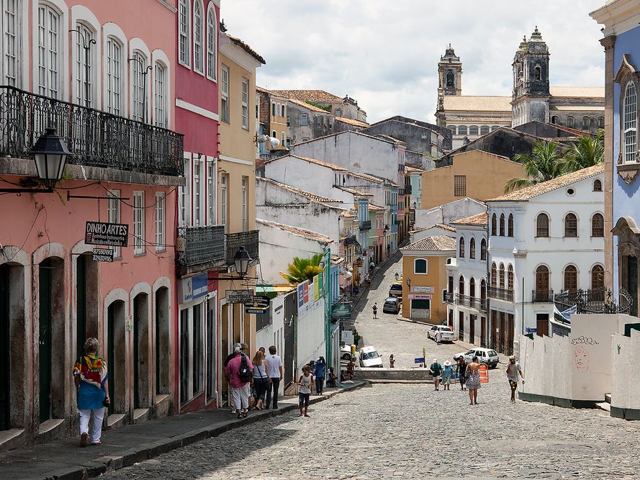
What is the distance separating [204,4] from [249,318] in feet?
25.7

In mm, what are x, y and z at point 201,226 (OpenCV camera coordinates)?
(-2305, -265, 20623)

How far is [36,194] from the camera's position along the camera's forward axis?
12.4 m

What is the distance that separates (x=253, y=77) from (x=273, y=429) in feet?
35.5

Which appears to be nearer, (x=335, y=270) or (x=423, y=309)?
(x=335, y=270)

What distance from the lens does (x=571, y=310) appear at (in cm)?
2782

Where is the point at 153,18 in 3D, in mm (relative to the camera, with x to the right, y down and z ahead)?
(-2762, -3683, 17657)

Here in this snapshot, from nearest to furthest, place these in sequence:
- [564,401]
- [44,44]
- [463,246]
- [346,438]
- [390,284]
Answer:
[44,44] → [346,438] → [564,401] → [463,246] → [390,284]

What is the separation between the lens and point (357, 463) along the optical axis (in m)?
12.5

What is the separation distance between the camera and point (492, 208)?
55324 millimetres

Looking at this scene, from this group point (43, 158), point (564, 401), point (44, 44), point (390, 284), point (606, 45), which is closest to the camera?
point (43, 158)

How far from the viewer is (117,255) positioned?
51.9ft

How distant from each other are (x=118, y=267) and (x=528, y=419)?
8184 mm

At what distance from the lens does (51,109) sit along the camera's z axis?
1239cm

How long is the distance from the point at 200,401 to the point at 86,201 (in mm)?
7919

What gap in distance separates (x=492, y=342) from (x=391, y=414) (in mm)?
35493

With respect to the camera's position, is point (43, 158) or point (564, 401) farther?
point (564, 401)

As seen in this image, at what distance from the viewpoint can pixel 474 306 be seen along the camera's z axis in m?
58.5

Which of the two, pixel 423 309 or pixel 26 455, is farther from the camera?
pixel 423 309

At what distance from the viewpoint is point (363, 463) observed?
12450 mm

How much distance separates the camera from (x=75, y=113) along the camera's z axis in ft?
43.7

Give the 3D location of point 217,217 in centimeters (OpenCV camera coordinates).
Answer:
(-213, -46, 2214)

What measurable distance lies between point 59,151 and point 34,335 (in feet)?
9.26
